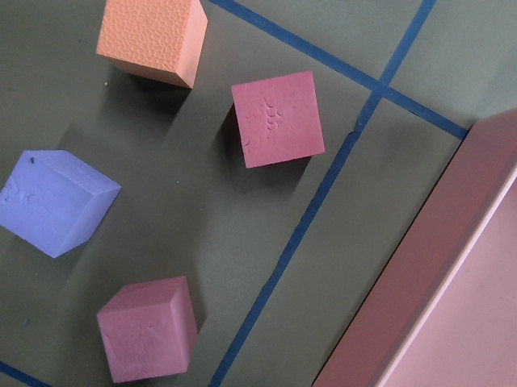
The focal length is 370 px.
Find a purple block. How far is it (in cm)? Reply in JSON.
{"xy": [56, 199], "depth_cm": 28.4}
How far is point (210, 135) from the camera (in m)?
0.34
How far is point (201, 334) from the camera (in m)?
0.36
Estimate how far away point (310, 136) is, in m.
0.28
